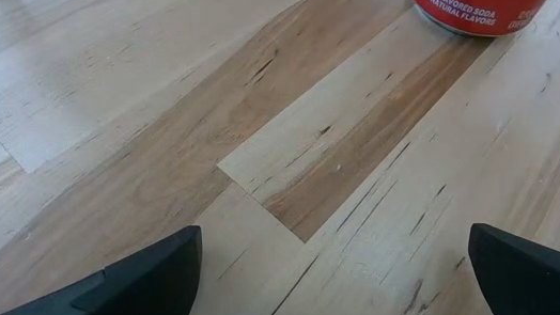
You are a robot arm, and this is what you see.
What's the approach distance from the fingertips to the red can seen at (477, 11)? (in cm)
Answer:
7.7
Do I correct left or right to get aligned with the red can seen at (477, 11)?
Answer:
right
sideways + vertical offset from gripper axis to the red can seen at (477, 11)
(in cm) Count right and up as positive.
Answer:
6.8, 7.6
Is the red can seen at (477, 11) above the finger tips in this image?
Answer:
yes
